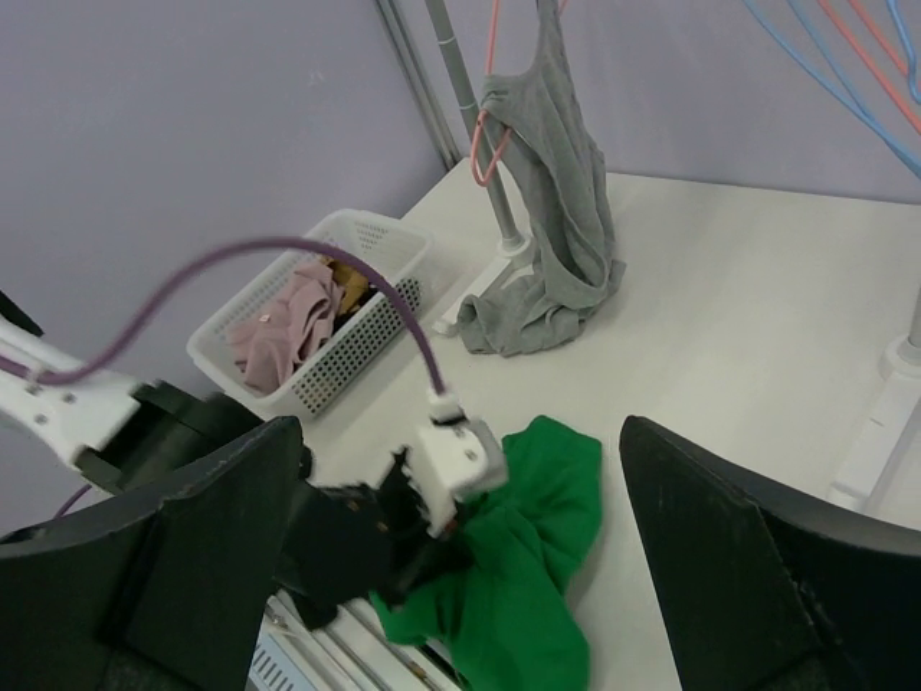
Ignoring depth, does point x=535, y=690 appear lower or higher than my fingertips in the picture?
Lower
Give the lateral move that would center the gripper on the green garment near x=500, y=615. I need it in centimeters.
3.1cm right
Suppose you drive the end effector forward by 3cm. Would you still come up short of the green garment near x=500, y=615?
Yes
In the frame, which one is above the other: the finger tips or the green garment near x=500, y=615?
The finger tips
